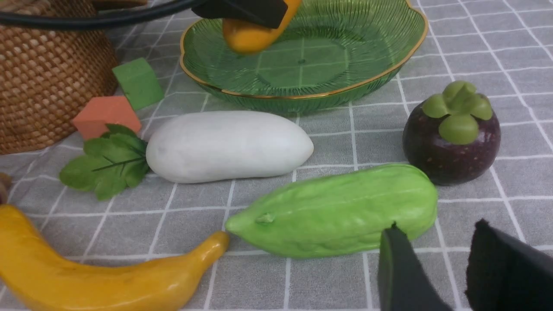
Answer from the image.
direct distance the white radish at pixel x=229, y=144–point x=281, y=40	23.7 cm
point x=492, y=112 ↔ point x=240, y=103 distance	19.6 cm
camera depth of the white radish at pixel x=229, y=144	28.0 cm
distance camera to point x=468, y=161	25.0 cm
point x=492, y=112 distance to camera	25.0 cm
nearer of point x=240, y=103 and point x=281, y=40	Point x=240, y=103
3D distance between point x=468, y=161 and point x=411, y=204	5.6 cm
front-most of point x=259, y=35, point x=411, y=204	Point x=411, y=204
